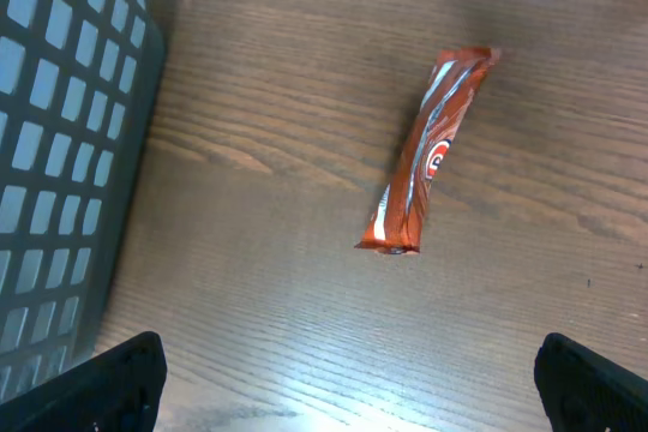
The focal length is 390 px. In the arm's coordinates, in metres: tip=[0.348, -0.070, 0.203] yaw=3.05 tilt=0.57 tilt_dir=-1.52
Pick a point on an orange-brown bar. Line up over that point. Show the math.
Orange-brown bar: pixel (391, 235)
Spot straight below the gripper: (370, 290)
Gap right in the picture ~ 0.015 m
Gap up in the picture ~ 0.041 m
Picture right, in the arm's axes = (cos(yaw), sin(yaw)) = (cos(3.05), sin(3.05)) = (-0.996, 0.091)
Picture up, in the arm's axes = (-sin(yaw), cos(yaw)) = (-0.091, -0.996)
Move = gap right * picture right + gap up * picture up = 0.015 * (-0.996, 0.091) + 0.041 * (-0.091, -0.996) = (-0.019, -0.039) m
Target = tip + move = (0.348, -0.070) + (-0.019, -0.039) = (0.329, -0.109) m
Distance to move = sqrt((-0.019)**2 + (-0.039)**2) = 0.043 m
Lined up before the move (within 0.02 m)? 0.043 >= 0.02, so no
